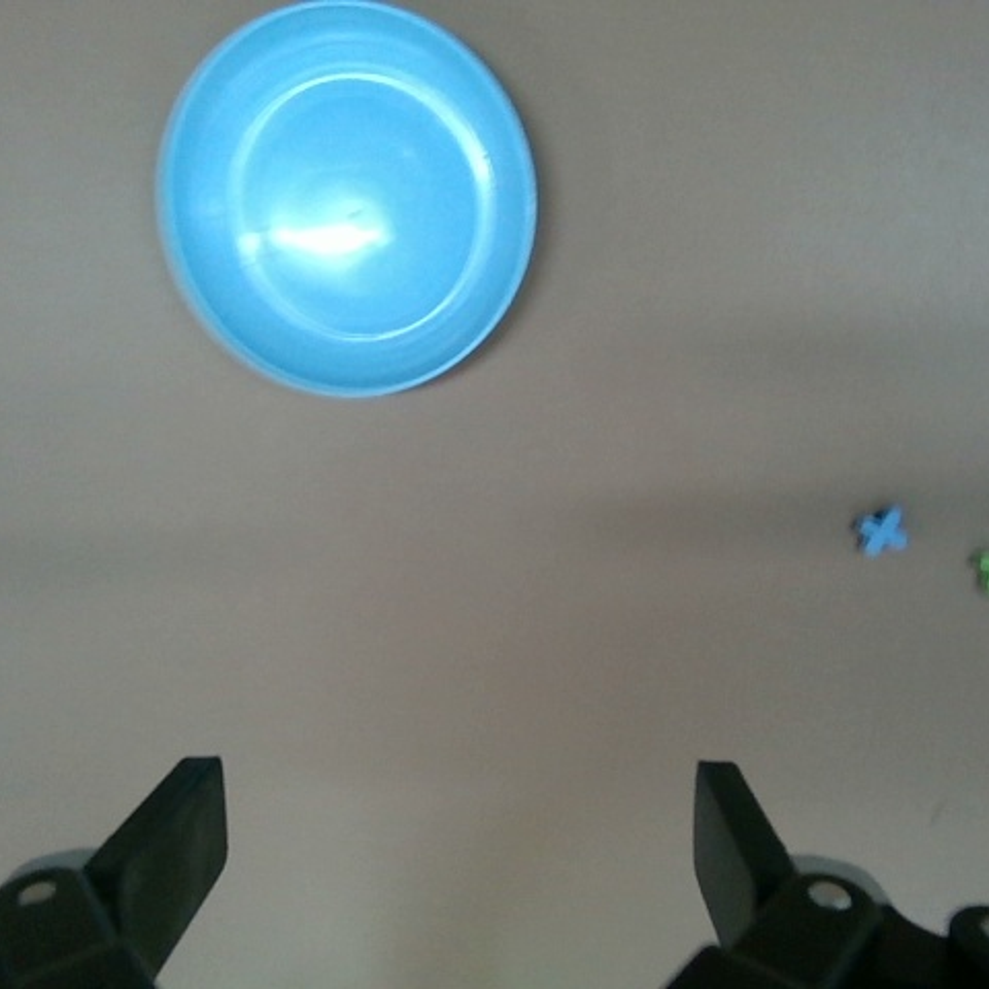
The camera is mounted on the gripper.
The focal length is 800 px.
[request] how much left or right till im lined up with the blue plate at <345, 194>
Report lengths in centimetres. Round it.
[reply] 8 centimetres left.
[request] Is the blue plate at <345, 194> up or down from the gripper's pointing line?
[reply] Up.
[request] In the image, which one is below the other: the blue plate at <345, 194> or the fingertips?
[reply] The fingertips.
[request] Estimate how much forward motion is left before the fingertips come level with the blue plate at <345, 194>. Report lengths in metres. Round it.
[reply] Approx. 0.29 metres.
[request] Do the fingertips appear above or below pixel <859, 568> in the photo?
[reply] Below.
